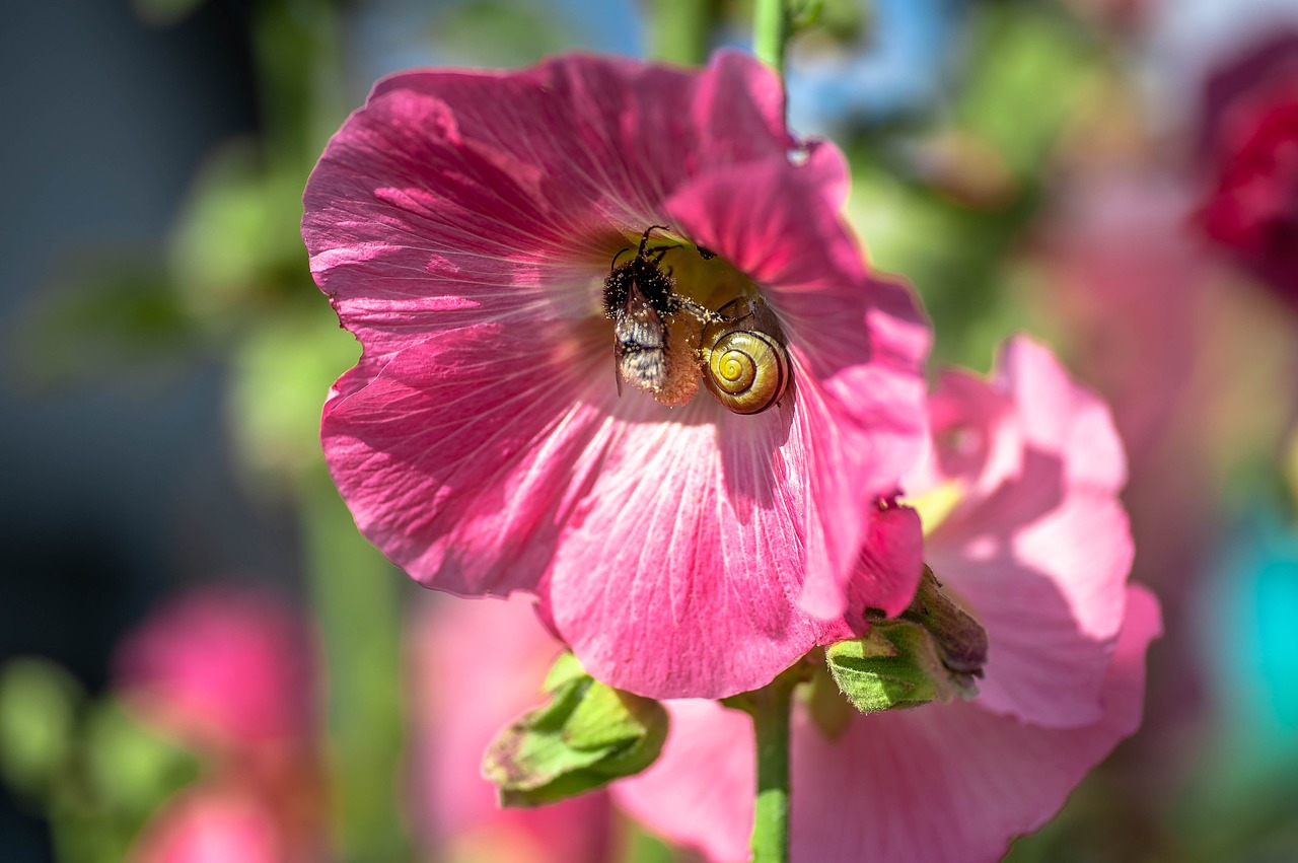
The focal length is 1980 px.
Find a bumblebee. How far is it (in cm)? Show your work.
Pixel: (643, 314)
Endpoints: (643, 388), (645, 228)
Size in pixels = √((645 - 643)² + (388 - 228)²) = 160 px
Real size ≈ 2.3 cm
Depth = focal length · real size / size in pixels = 1980 · 2.3 / 160 = 28.5 cm
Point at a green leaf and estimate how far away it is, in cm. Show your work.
Pixel: (574, 740)
Endpoints: (483, 775), (661, 705)
Size in pixels = √((661 - 483)² + (775 - 705)²) = 191 px
Real size ≈ 2.7 cm
Depth = focal length · real size / size in pixels = 1980 · 2.7 / 191 = 28.0 cm
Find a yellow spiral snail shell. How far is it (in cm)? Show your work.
Pixel: (745, 357)
Endpoints: (740, 297), (750, 413)
Size in pixels = √((750 - 740)² + (413 - 297)²) = 116 px
Real size ≈ 1.6 cm
Depth = focal length · real size / size in pixels = 1980 · 1.6 / 116 = 27.3 cm
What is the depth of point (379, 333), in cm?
28.0
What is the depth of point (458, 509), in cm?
28.4
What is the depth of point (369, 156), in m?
0.27
